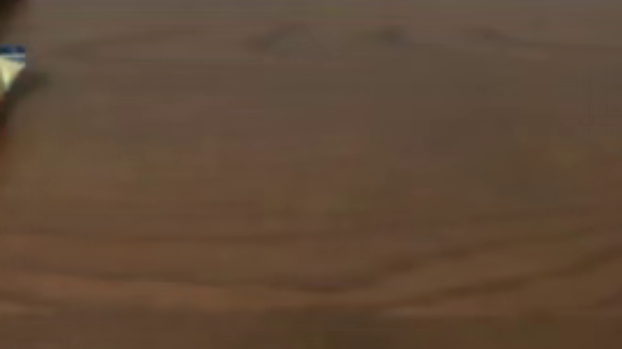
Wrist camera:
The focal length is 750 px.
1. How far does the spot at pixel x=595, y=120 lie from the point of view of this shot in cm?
approximately 45.5 centimetres
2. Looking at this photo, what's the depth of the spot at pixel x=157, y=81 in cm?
approximately 47.7 centimetres
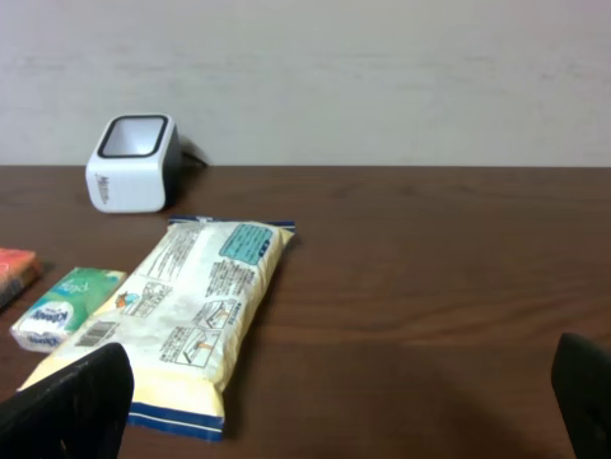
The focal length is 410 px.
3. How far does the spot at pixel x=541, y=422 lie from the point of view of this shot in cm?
approximately 24.7 centimetres
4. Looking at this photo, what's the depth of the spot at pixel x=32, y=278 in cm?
approximately 39.6 centimetres
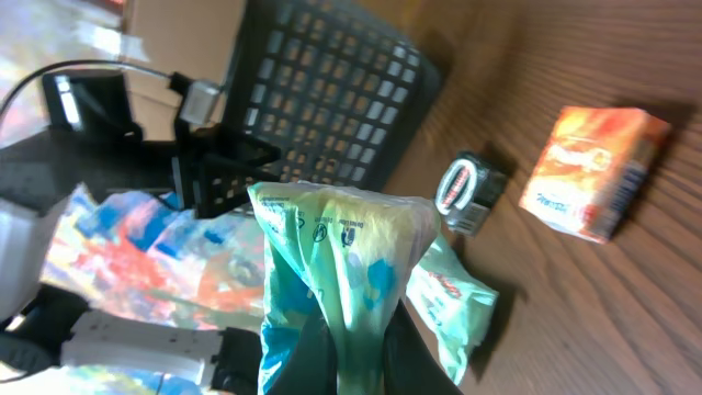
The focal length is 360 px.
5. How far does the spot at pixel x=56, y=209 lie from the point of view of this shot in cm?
approximately 38.3 centimetres
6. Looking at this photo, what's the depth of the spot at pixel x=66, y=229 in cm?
approximately 96.4 centimetres
